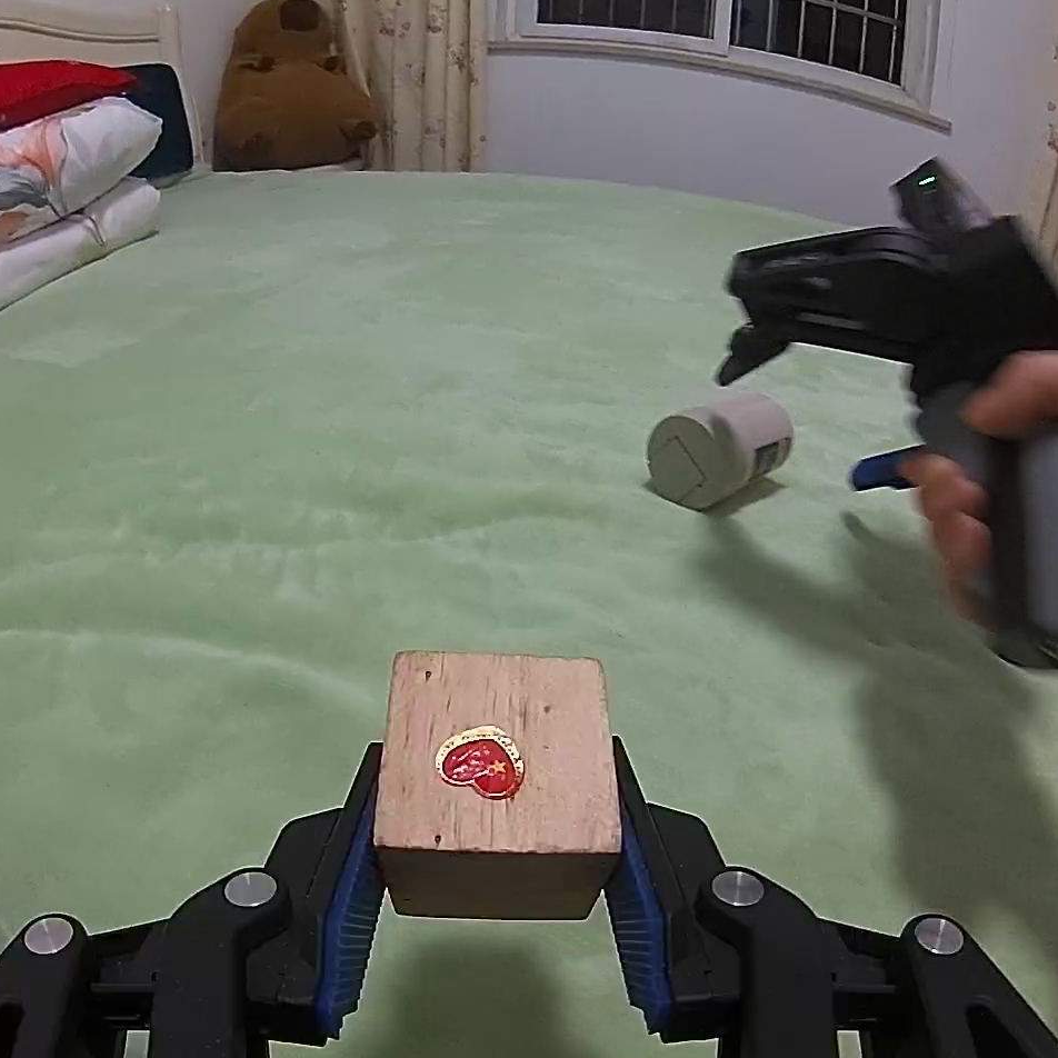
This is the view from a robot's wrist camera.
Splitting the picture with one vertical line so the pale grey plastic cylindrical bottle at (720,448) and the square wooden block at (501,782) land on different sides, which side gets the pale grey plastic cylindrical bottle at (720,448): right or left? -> right
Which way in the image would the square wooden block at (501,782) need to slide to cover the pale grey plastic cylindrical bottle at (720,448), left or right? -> right
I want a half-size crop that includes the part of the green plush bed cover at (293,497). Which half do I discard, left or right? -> right
